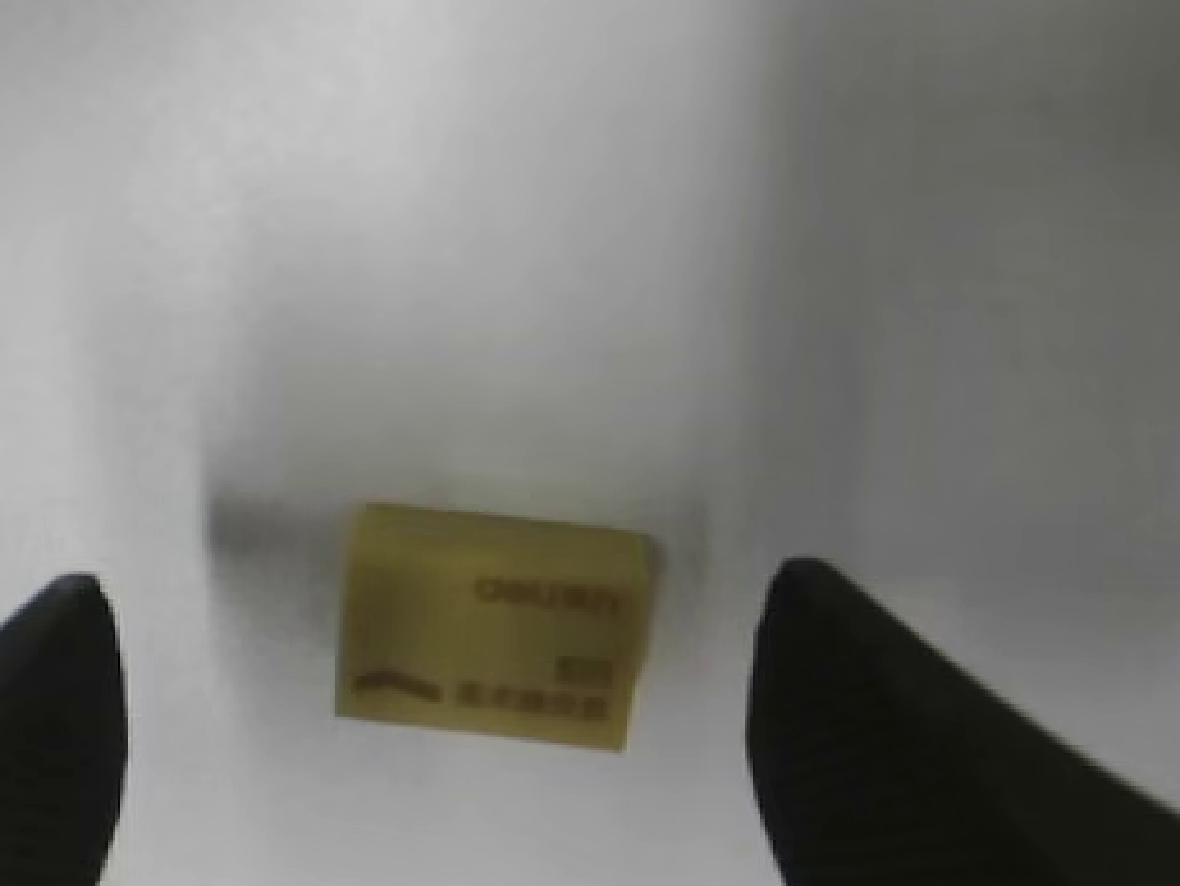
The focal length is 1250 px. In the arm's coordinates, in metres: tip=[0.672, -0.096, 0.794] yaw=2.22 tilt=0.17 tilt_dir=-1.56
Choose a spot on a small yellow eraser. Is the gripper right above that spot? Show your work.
Small yellow eraser: pixel (490, 623)
Where the gripper would land: (451, 622)
Offset right in the image ~ 0.004 m
Offset up in the image ~ 0.001 m
Image right, in the arm's axes = (cos(yaw), sin(yaw)) = (cos(2.22), sin(2.22)) = (-0.605, 0.797)
Image up, in the arm's axes = (-sin(yaw), cos(yaw)) = (-0.797, -0.605)
Move = offset right * image right + offset up * image up = 0.004 * (-0.605, 0.797) + 0.001 * (-0.797, -0.605) = (-0.003, 0.003) m
Target = tip + move = (0.672, -0.096) + (-0.003, 0.003) = (0.669, -0.093) m
Distance to move = sqrt((-0.003)**2 + 0.003**2) = 0.004 m
Lined up (within 0.02 m)? 0.004 < 0.02, so yes
